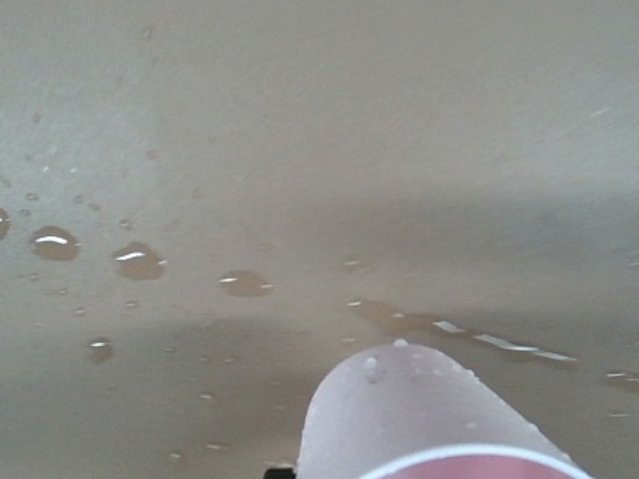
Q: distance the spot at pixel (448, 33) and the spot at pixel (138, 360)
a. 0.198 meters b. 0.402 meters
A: a.
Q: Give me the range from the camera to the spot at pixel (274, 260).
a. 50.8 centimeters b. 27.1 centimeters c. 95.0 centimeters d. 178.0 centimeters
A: b.
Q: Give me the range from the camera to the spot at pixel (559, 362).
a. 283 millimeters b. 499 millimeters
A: a.
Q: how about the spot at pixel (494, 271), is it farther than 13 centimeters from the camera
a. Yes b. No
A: a.
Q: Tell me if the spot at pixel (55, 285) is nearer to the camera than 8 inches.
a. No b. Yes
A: a.
